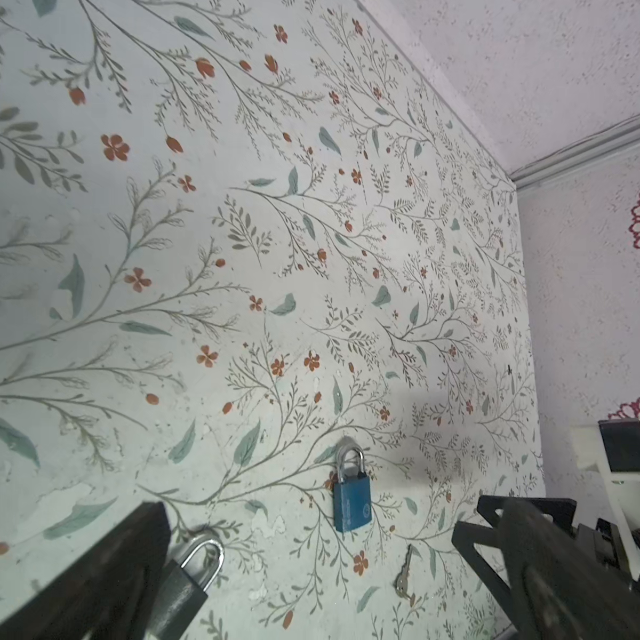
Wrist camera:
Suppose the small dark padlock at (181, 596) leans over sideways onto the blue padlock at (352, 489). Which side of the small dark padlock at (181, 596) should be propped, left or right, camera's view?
right
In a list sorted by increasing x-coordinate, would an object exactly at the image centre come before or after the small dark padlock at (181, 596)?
after
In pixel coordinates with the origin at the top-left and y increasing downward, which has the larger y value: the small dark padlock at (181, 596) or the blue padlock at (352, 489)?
the small dark padlock
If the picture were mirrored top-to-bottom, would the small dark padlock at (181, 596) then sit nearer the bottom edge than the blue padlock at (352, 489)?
no
